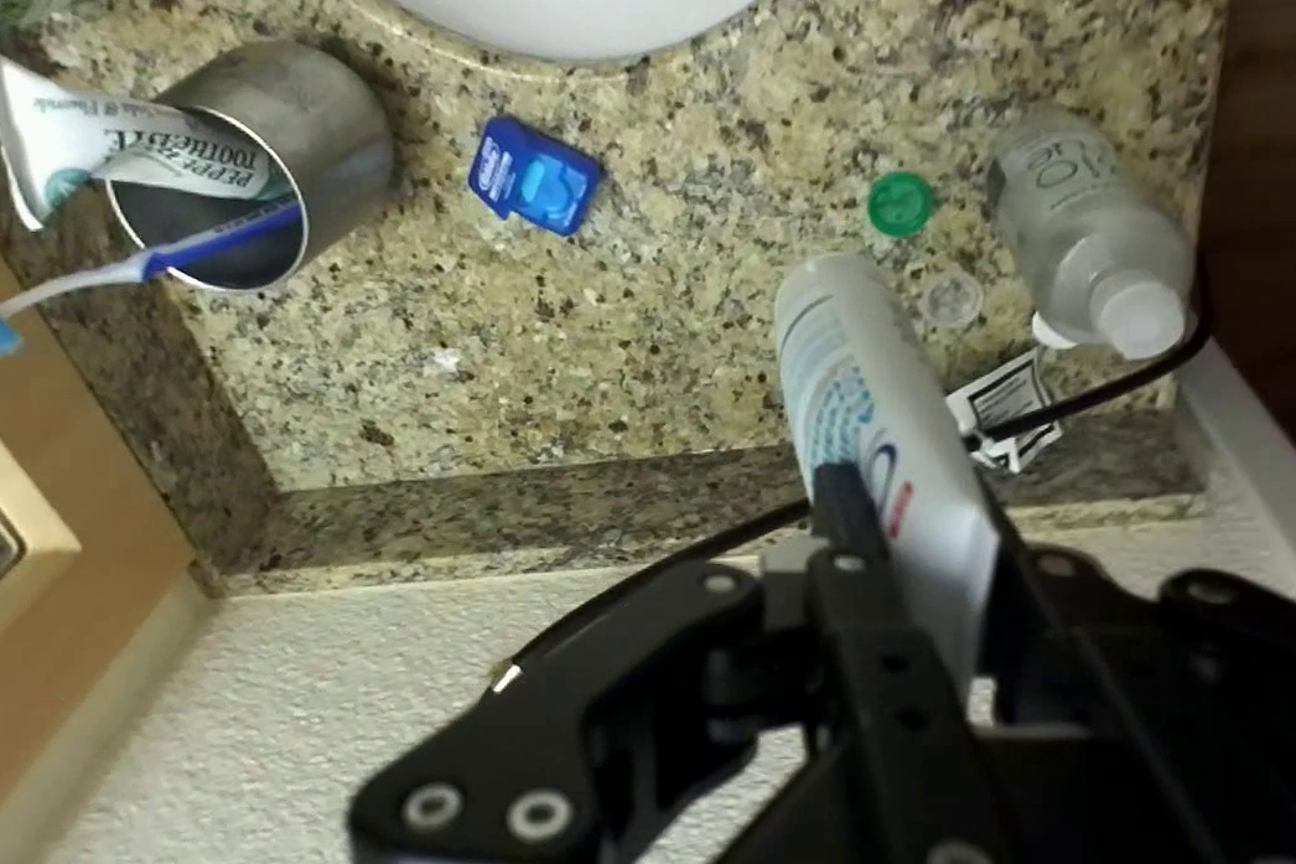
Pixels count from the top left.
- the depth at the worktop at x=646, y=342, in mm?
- 516 mm
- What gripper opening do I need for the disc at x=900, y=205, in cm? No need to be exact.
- 3 cm
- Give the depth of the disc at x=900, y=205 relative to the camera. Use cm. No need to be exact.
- 45 cm
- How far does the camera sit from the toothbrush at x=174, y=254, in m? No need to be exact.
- 0.38 m
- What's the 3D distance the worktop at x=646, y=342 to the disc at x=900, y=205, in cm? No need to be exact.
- 16 cm
